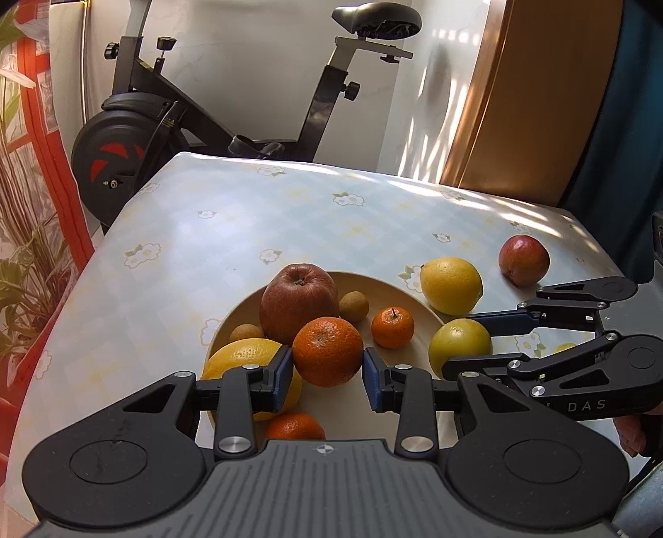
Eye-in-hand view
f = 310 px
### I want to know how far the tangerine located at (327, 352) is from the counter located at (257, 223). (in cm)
25.6

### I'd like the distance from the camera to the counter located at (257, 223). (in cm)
36.1

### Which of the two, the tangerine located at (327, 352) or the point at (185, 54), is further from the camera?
point at (185, 54)

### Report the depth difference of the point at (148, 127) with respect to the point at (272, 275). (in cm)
38.0

